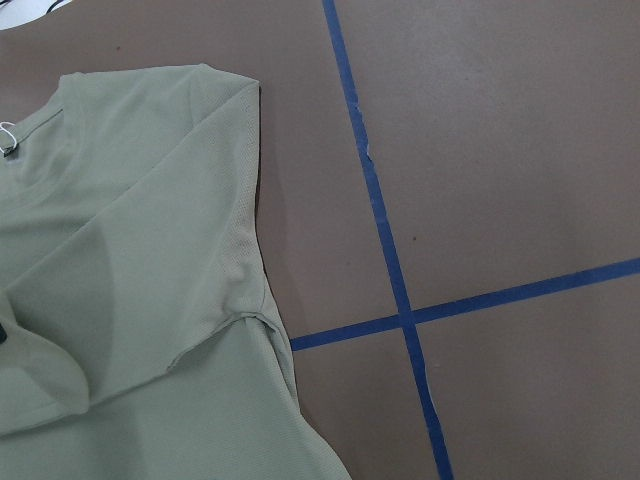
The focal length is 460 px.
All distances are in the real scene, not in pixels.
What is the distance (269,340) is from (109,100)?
0.958ft

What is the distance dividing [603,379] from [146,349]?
1.143ft

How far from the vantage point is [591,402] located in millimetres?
306

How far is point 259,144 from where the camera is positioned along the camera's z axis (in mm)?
404

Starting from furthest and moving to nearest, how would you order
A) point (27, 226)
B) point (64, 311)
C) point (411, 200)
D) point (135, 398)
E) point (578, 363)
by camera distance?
point (27, 226)
point (64, 311)
point (135, 398)
point (411, 200)
point (578, 363)

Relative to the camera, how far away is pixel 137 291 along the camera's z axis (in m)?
0.409

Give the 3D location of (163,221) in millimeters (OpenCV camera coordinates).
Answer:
(-142, -15, 418)

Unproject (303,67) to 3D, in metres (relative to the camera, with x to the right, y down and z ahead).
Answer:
(-0.015, -0.148, 0.401)

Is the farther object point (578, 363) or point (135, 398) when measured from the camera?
point (135, 398)

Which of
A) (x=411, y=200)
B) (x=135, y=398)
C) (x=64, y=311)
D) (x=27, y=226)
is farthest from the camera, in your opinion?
(x=27, y=226)

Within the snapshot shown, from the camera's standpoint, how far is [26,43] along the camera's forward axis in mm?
502

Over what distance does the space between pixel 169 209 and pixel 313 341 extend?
17.8 centimetres

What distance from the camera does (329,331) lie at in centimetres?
36.2

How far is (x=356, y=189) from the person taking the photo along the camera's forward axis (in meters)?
0.372

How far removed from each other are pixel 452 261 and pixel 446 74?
14.8cm

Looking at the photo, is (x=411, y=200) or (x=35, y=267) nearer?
(x=411, y=200)

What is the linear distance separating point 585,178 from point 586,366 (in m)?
0.129

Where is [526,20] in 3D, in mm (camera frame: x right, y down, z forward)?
(156, -166, 351)

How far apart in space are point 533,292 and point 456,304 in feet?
0.174

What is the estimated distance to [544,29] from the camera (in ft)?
1.137

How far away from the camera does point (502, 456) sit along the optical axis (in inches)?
12.47

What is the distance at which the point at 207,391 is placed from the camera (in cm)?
38.3

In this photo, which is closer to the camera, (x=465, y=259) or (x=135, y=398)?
(x=465, y=259)
